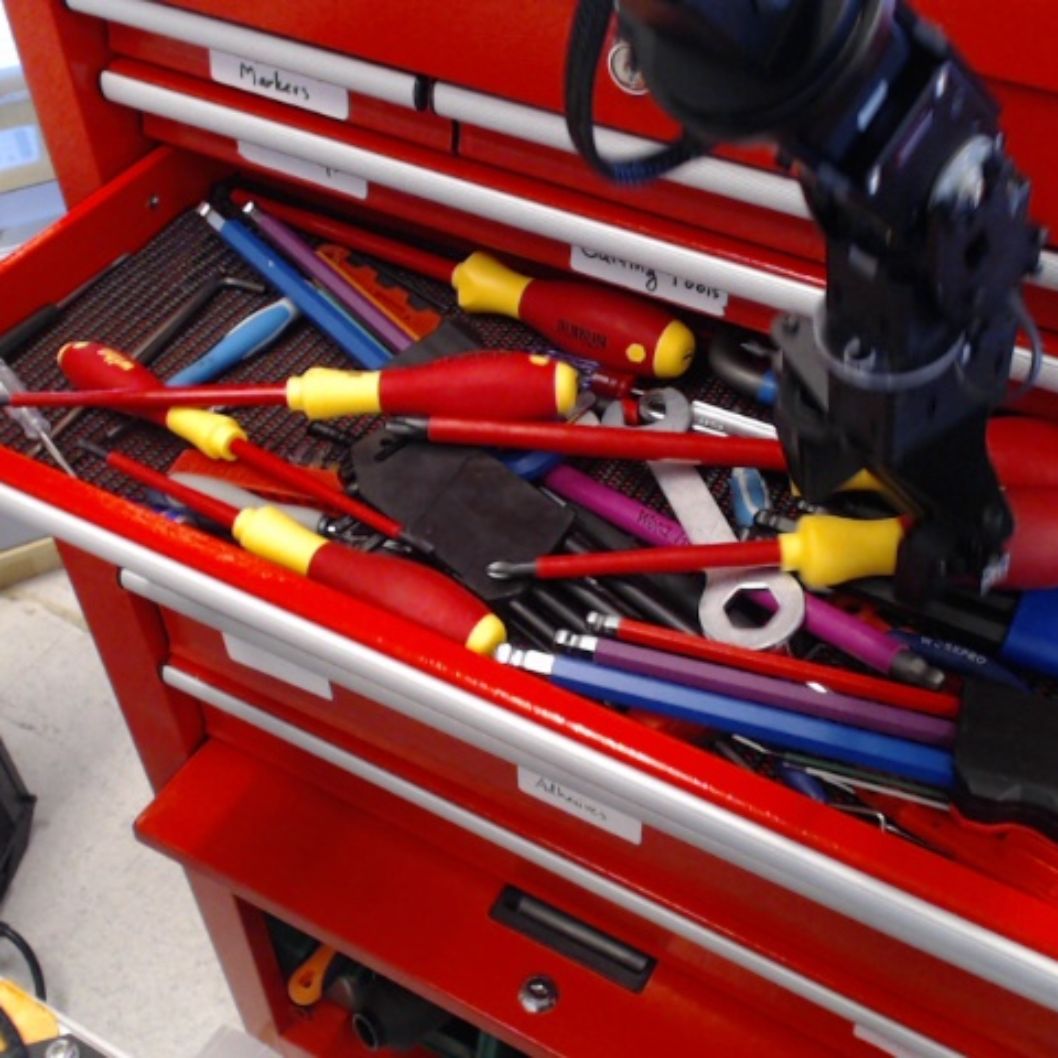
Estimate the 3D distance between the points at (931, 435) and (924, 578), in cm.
4.4
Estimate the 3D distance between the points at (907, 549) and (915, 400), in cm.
6.0
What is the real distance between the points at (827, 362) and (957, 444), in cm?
5.9
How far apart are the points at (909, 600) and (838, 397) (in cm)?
7.5
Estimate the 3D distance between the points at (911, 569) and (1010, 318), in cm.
8.2
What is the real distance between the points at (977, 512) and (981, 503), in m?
0.003
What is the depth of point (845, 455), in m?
0.400
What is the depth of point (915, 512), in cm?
40.5
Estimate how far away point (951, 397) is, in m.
0.376
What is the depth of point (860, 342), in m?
0.355
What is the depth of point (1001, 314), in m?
0.345
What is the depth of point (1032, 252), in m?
0.334
